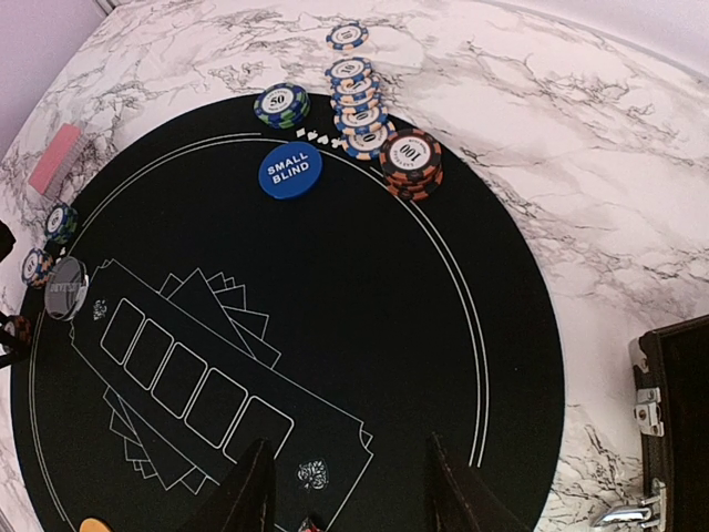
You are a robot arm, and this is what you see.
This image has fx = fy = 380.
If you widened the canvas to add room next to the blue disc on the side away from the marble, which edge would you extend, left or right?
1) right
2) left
2)
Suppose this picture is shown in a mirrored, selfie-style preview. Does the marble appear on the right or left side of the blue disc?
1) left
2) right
1)
